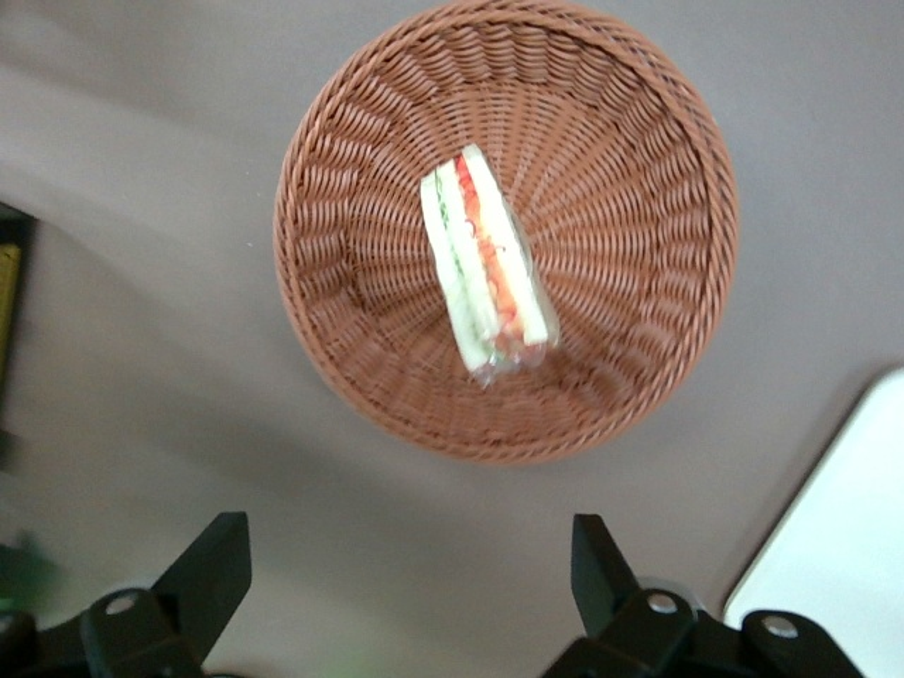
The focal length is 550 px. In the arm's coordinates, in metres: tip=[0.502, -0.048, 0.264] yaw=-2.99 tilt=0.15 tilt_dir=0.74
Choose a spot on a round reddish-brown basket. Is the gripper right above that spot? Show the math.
Round reddish-brown basket: pixel (636, 212)
Going straight down, the gripper lands at: (479, 331)
Offset right in the picture ≈ 0.106 m
Offset up in the picture ≈ 0.088 m
Picture right, in the arm's axes = (cos(yaw), sin(yaw)) = (cos(-2.99), sin(-2.99)) = (-0.989, -0.151)
Picture up, in the arm's axes = (-sin(yaw), cos(yaw)) = (0.151, -0.989)
Move = offset right · picture right + offset up · picture up = 0.106 · (-0.989, -0.151) + 0.088 · (0.151, -0.989) = (-0.092, -0.103) m
Goal = tip + move = (0.502, -0.048) + (-0.092, -0.103) = (0.410, -0.151) m
Distance to move = √((-0.092)² + (-0.103)²) = 0.138 m
Lined up (within 0.02 m)? 0.138 ≥ 0.02, so no
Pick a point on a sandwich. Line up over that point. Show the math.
Sandwich: pixel (483, 270)
Going straight down, the gripper lands at: (479, 331)
Offset right in the picture ≈ 0.010 m
Offset up in the picture ≈ 0.057 m
Picture right, in the arm's axes = (cos(yaw), sin(yaw)) = (cos(-2.99), sin(-2.99)) = (-0.989, -0.151)
Picture up, in the arm's axes = (-sin(yaw), cos(yaw)) = (0.151, -0.989)
Move = offset right · picture right + offset up · picture up = 0.010 · (-0.989, -0.151) + 0.057 · (0.151, -0.989) = (-0.001, -0.058) m
Goal = tip + move = (0.502, -0.048) + (-0.001, -0.058) = (0.501, -0.106) m
Distance to move = √((-0.001)² + (-0.058)²) = 0.058 m
Lined up before moving (within 0.02 m)? 0.058 ≥ 0.02, so no
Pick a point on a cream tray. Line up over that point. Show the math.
Cream tray: pixel (846, 536)
Going straight down, the gripper lands at: (479, 331)
Offset right in the picture ≈ 0.289 m
Offset up in the picture ≈ -0.160 m
Picture right, in the arm's axes = (cos(yaw), sin(yaw)) = (cos(-2.99), sin(-2.99)) = (-0.989, -0.151)
Picture up, in the arm's axes = (-sin(yaw), cos(yaw)) = (0.151, -0.989)
Move = offset right · picture right + offset up · picture up = 0.289 · (-0.989, -0.151) + (-0.160) · (0.151, -0.989) = (-0.310, 0.115) m
Goal = tip + move = (0.502, -0.048) + (-0.310, 0.115) = (0.192, 0.067) m
Distance to move = √((-0.310)² + 0.115²) = 0.331 m
Lined up before moving (within 0.02 m)? 0.331 ≥ 0.02, so no
